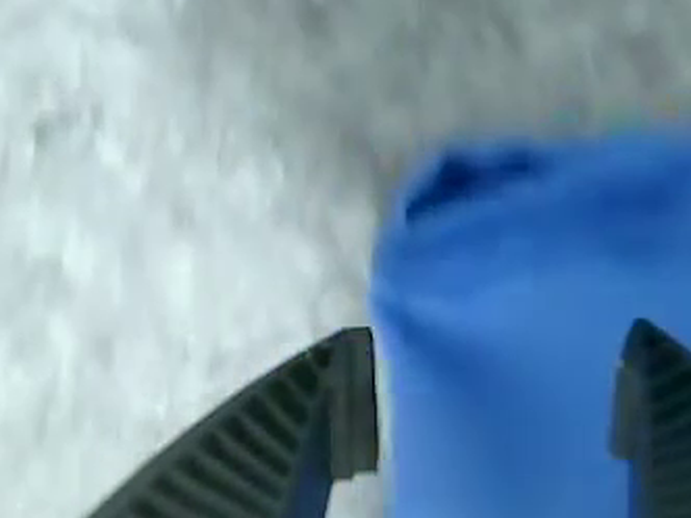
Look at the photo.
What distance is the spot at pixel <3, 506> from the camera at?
17.0 cm
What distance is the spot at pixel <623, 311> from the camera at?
14.4 cm
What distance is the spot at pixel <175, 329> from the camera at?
15.6 cm
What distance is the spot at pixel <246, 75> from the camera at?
13.9 cm
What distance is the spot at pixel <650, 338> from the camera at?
12.2 cm
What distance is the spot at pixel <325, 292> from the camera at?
15.1 cm
